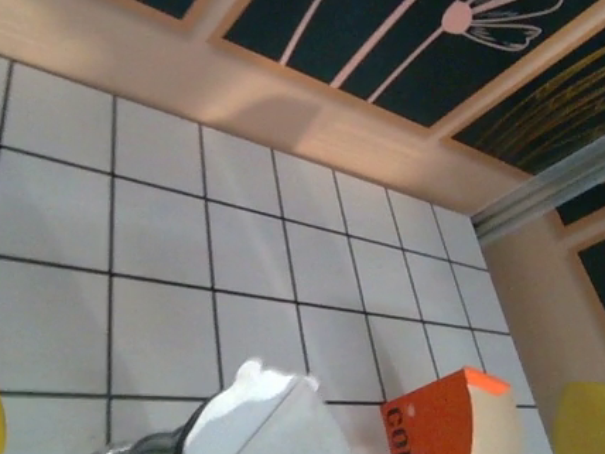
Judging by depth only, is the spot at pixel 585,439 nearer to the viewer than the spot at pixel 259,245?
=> Yes.
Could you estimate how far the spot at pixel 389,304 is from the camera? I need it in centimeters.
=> Somewhere near 67.5 centimetres.
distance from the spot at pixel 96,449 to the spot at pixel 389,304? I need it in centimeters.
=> Just about 38.3 centimetres.
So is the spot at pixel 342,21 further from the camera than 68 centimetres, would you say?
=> No.
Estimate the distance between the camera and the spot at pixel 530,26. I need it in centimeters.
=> Depth: 58.2 centimetres.
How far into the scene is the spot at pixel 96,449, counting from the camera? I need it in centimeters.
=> That's 38.9 centimetres.
